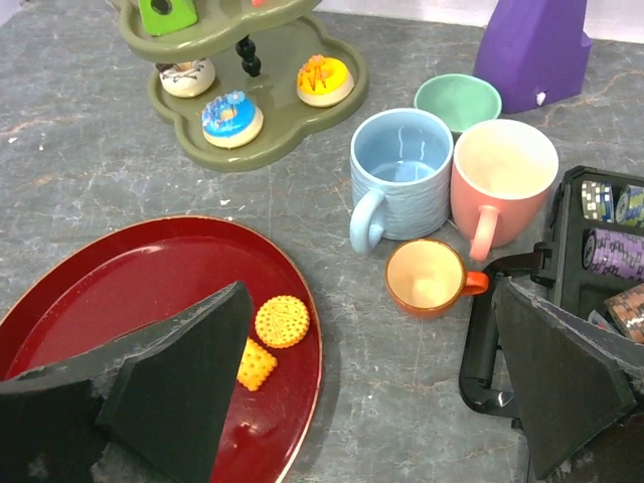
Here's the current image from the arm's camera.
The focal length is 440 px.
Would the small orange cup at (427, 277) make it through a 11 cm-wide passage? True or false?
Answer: True
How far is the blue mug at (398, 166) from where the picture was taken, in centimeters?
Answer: Around 44.7 cm
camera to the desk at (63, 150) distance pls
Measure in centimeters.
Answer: Around 52.8 cm
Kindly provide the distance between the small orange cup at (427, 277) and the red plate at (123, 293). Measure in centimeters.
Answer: Around 29.6 cm
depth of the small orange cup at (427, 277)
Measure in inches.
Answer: Around 13.9 in
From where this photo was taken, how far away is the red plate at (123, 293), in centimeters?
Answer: Around 42.1 cm
